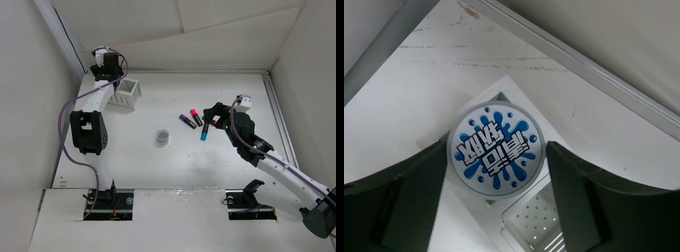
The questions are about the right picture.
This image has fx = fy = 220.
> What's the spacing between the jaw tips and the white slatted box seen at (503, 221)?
Around 7.8 centimetres.
